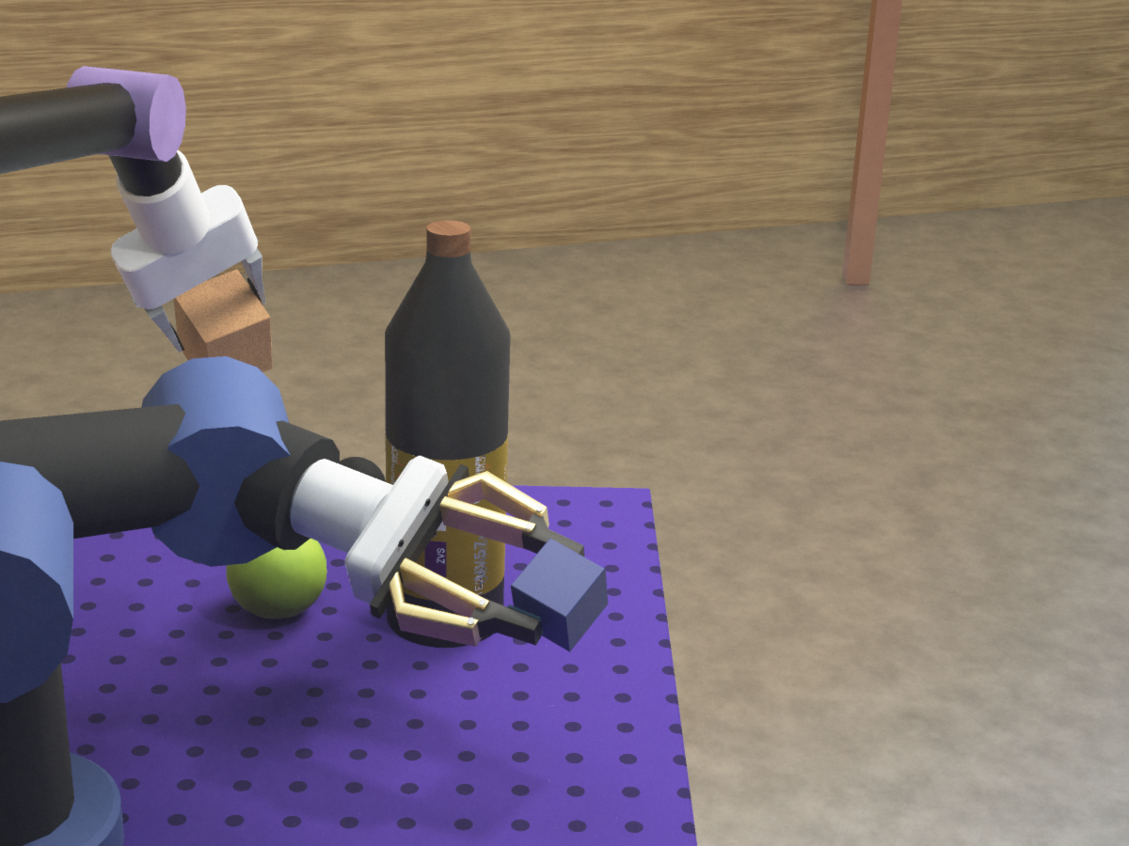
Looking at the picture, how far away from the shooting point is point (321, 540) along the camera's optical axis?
1187mm

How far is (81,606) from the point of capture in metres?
1.396

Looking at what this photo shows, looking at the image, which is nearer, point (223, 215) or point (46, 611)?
point (46, 611)

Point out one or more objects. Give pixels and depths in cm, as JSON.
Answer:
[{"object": "box", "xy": [224, 321], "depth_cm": 163.0}]

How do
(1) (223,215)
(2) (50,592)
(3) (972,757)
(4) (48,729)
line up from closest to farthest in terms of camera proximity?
(2) (50,592) → (4) (48,729) → (1) (223,215) → (3) (972,757)

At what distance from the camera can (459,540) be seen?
132.5cm

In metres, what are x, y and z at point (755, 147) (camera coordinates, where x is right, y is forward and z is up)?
(0.450, 4.354, 0.649)

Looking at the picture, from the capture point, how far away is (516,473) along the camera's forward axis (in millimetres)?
3253

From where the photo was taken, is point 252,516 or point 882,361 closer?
point 252,516

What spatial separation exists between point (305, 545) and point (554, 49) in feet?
9.420

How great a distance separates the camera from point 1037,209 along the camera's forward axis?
465.2 cm

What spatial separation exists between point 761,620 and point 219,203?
150.4cm

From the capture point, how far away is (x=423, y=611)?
1133 mm

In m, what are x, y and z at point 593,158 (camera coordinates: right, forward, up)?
(0.065, 4.228, 0.604)

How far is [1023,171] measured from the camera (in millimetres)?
4634

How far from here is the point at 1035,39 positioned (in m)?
4.482

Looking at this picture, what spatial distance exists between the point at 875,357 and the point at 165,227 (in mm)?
2472

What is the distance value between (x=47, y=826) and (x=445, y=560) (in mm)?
350
